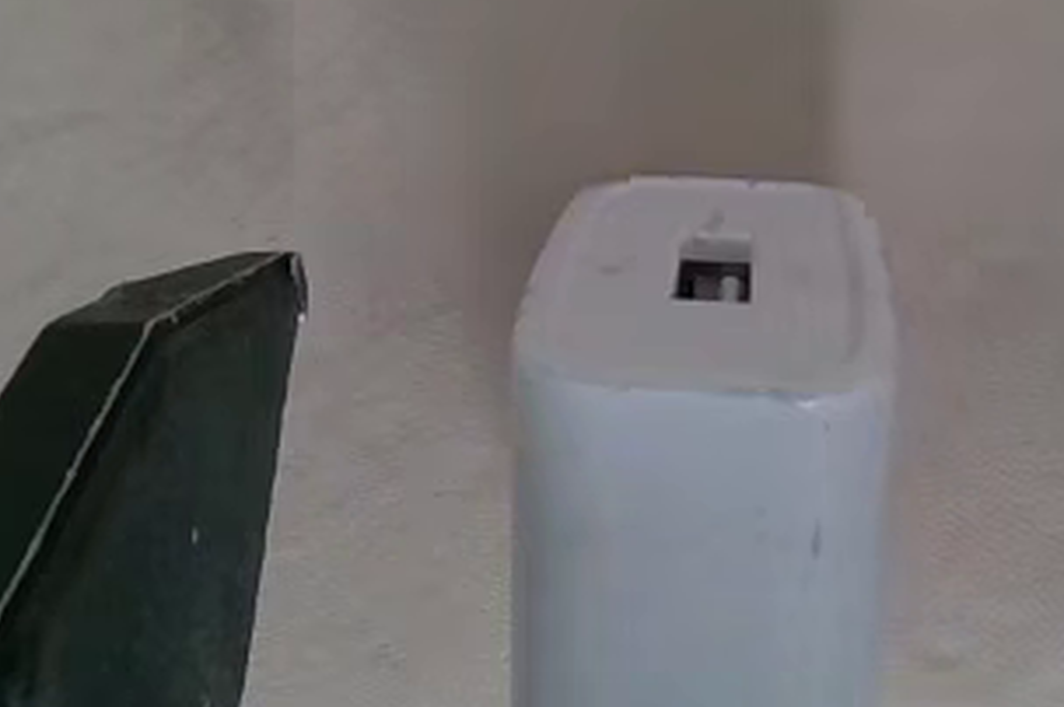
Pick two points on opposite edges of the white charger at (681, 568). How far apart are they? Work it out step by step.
Physical size ≈ 2.2 cm
Edge pixels: (512, 568), (883, 568)
Apparent size = 883 - 512 = 371 px
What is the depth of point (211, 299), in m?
0.086
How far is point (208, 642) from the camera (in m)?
0.081
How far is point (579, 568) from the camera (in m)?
0.078
